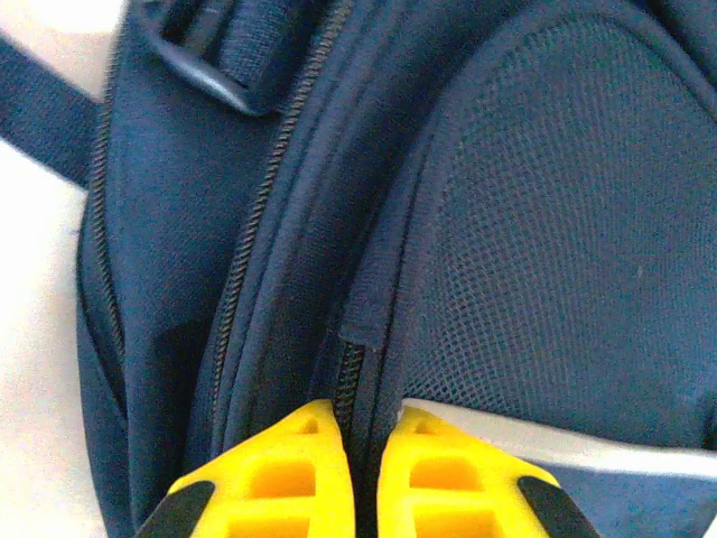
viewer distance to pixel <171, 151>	12cm
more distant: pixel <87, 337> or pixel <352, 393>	Pixel <87, 337>
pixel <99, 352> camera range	12cm
